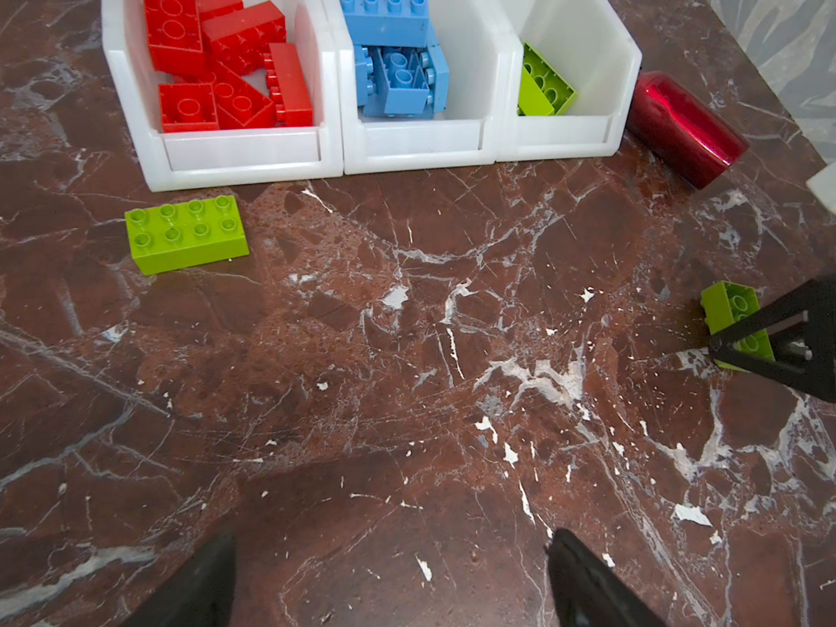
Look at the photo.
Query: Give a pixel on a lime green brick, and its distance along the optical axis in cm.
Result: (187, 234), 23.1 cm
